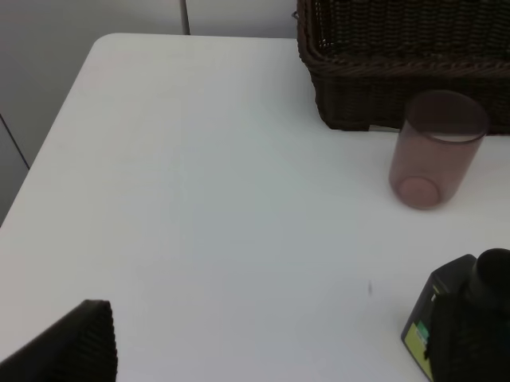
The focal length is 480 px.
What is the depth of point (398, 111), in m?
0.50
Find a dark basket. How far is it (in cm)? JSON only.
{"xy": [406, 63], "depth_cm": 45.0}
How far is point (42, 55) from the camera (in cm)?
74.6
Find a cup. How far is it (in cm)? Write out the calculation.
Pixel: (434, 151)
Endpoints: (421, 210), (453, 92)
Apparent size = √((453 − 421)² + (210 − 92)²) = 122 px
True size ≈ 11.0 cm
Distance from the camera = focal length × true size / apparent size = 480 × 11.0 / 122 = 43.3 cm
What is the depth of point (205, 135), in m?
0.53
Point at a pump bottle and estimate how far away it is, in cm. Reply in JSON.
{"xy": [452, 278], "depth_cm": 29.9}
